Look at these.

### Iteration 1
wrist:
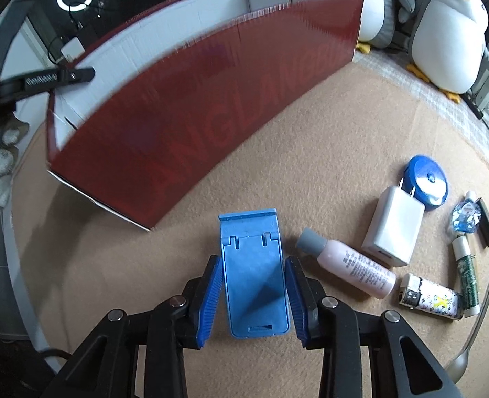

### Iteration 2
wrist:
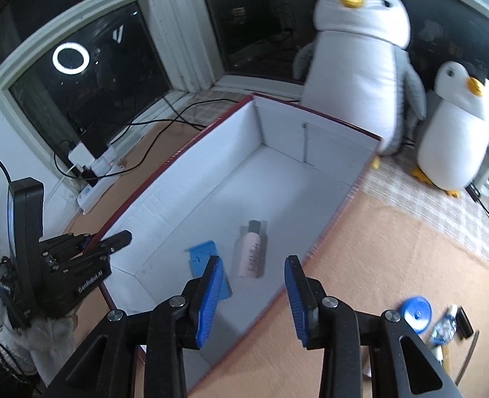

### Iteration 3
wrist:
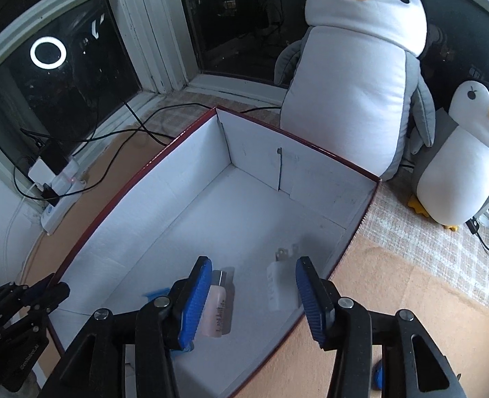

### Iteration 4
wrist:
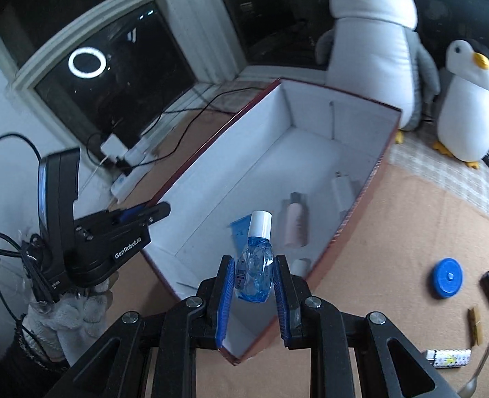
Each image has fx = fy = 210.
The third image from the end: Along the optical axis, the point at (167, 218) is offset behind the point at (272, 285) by 4.7cm.
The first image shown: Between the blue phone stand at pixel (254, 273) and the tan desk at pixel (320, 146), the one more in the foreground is the blue phone stand.
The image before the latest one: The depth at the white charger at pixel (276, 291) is 21.0cm.
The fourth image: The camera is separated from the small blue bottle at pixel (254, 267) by 11.1cm.
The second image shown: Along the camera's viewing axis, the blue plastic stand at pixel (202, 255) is 26.5cm out.
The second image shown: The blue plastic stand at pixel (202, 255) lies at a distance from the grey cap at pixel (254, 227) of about 7.7cm.
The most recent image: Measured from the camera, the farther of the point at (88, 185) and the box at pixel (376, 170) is the point at (88, 185).
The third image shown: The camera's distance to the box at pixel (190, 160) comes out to 24.0cm.
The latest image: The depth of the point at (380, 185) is 25.6cm.
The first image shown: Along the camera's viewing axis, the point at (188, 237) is 15.3cm out.
